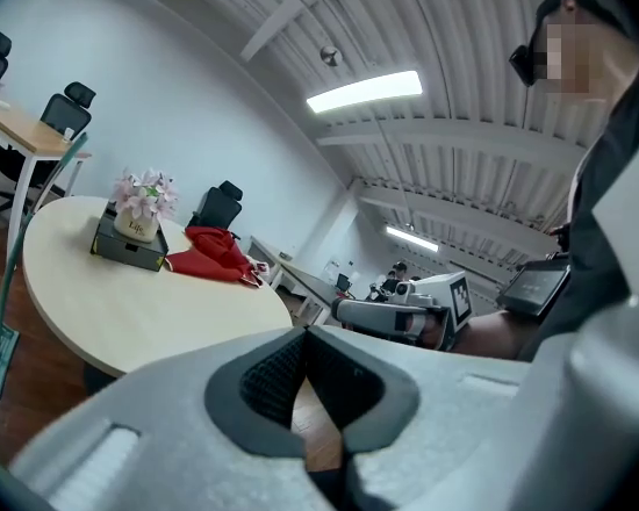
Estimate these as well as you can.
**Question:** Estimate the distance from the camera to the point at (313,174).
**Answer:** The depth is 2.89 m.

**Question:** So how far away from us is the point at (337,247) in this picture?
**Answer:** 3.92 m.

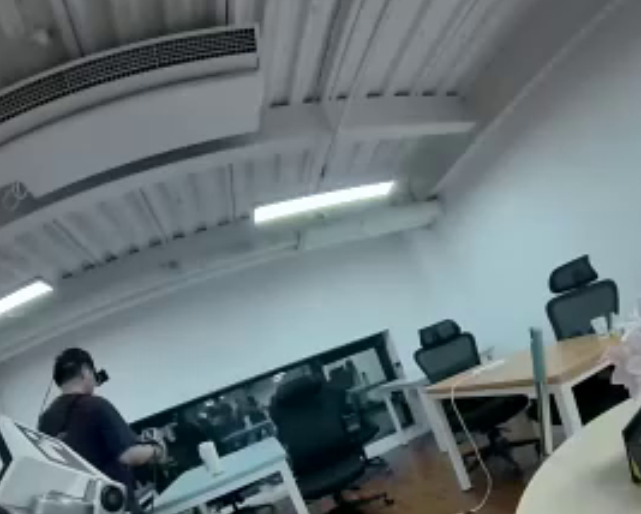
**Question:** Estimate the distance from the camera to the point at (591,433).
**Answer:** The depth is 0.49 m.

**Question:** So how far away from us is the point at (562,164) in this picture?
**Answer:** 2.44 m.

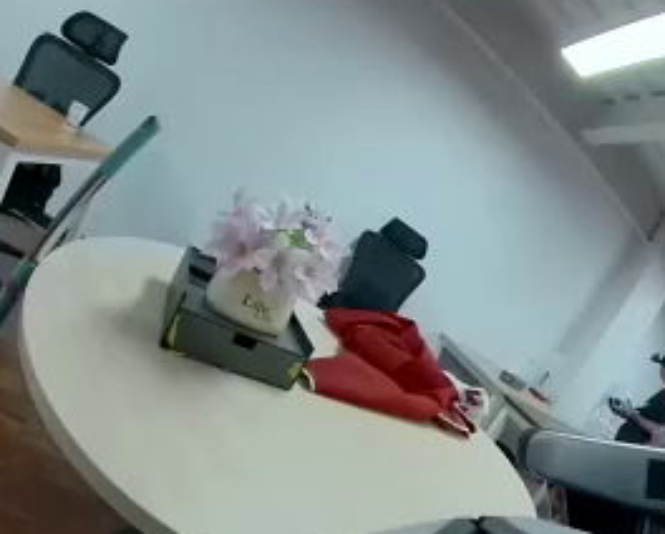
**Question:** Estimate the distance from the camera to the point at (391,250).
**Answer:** The depth is 2.54 m.

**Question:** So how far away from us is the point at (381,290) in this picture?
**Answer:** 2.51 m.

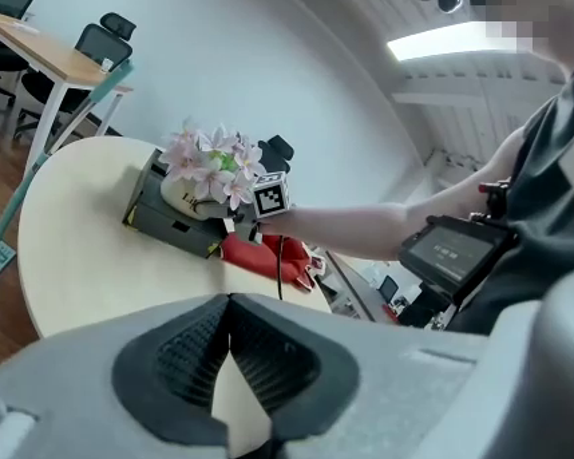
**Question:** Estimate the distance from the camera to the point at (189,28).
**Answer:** The depth is 1.31 m.

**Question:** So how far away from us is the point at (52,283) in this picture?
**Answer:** 0.13 m.

